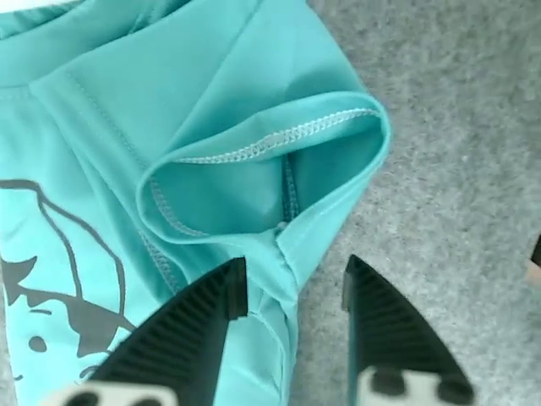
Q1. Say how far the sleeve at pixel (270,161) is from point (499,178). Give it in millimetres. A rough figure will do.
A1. 102

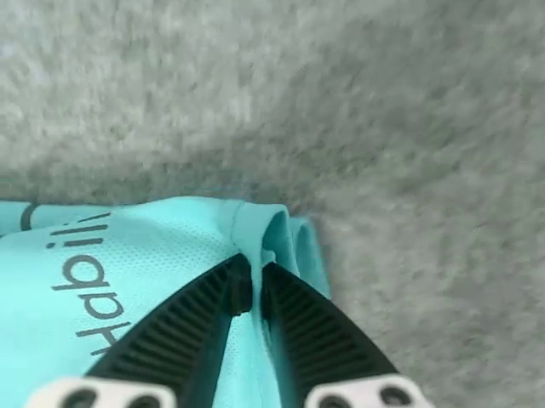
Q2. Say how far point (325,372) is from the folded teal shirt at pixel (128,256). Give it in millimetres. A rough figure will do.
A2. 83

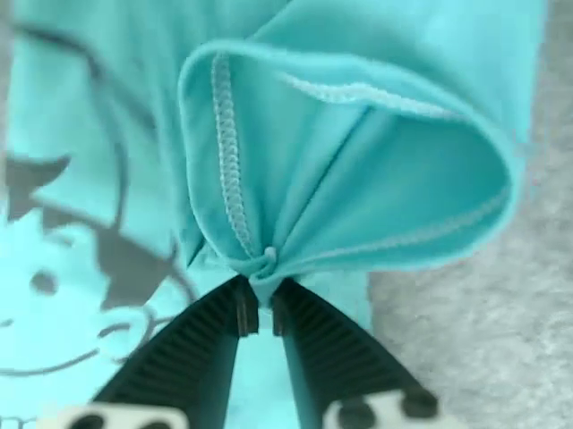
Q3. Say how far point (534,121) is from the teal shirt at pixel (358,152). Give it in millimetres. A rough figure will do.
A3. 58

